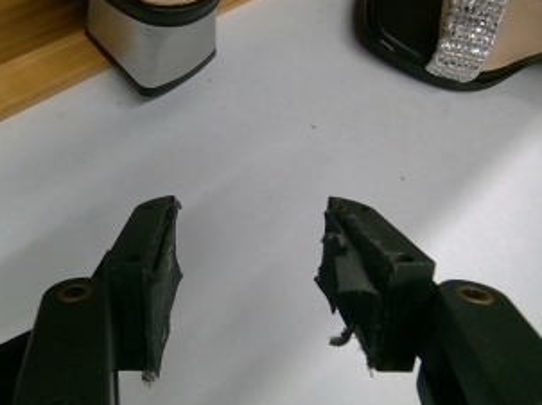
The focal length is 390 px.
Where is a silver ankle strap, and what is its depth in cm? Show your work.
Position in the image: (458, 56)
Endpoints: (445, 26), (492, 43)
Size in pixels = √((492 − 445)² + (43 − 26)²) = 50 px
True size ≈ 2.9 cm
Distance = focal length × true size ÷ size in pixels = 390 × 2.9 ÷ 50 = 22.6 cm
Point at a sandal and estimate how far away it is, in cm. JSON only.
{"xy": [480, 22], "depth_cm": 22.4}
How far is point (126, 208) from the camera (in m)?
0.19
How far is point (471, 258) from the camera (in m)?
0.22
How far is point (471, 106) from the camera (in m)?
0.26
